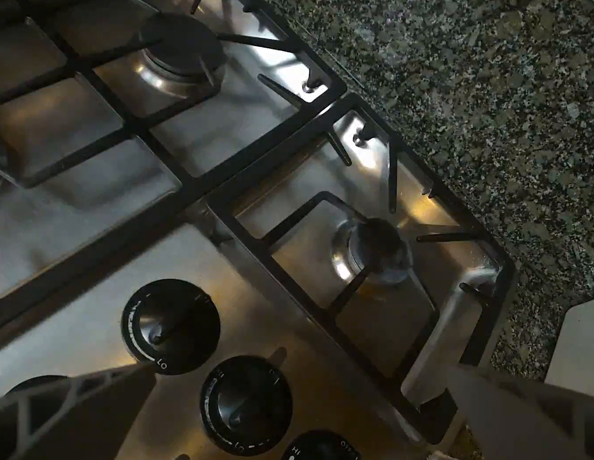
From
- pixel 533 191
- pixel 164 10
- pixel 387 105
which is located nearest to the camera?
pixel 164 10

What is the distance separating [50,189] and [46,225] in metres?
0.031

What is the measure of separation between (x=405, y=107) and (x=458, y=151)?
83 millimetres

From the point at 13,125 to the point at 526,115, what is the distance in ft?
1.560

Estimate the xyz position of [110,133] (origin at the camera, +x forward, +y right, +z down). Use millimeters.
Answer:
(327, -144, -75)

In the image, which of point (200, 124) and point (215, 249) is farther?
point (200, 124)

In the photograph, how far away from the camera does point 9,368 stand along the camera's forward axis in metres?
0.243

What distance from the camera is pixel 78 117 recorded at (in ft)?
1.098

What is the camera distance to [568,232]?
1.544 ft

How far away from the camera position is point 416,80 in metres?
0.492

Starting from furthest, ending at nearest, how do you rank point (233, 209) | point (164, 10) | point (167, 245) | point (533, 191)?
point (533, 191) → point (164, 10) → point (233, 209) → point (167, 245)

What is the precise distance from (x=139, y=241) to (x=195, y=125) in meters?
0.135

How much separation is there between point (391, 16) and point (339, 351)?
36.9 cm

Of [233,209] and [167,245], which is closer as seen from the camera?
[167,245]

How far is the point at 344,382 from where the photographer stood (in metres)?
0.331

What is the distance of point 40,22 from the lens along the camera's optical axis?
0.341 meters

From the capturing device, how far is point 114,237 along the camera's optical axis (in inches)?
11.36

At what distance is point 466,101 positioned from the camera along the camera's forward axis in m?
0.469

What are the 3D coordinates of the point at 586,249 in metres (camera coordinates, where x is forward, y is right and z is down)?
(0.466, 0.334, 0.019)

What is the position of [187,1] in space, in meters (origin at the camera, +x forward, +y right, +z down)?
(0.471, -0.122, -0.258)

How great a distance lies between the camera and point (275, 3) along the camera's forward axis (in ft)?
1.800

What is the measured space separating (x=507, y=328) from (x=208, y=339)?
34.1cm

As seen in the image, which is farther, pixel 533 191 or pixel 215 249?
pixel 533 191
